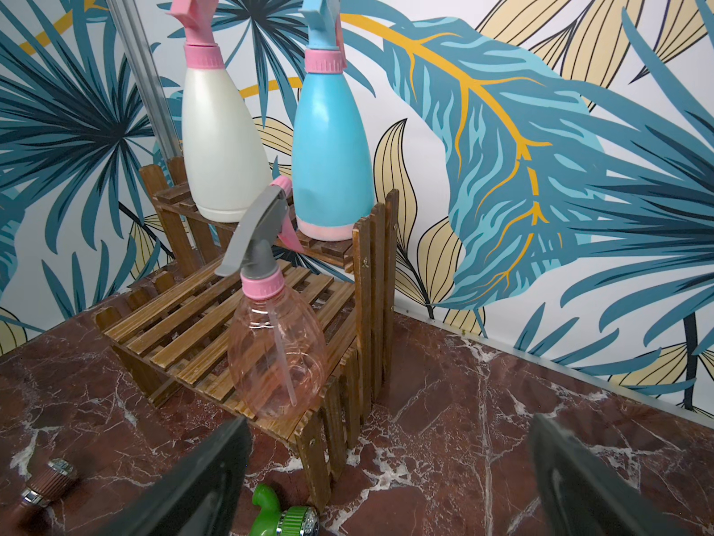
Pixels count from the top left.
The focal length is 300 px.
**Question:** Hand placement for shoving the cream-white bottle at (227,166) away from the gripper: right or left side of it, from the camera's view?
**Answer:** right

**Question:** To get the cream-white bottle at (227,166) out of the picture by the longest sideways route, do I slide it left or right?
**Answer:** right

**Question:** To back off from the light blue bottle at (331,161), should the gripper head left or right in the camera's view?
**Answer:** right

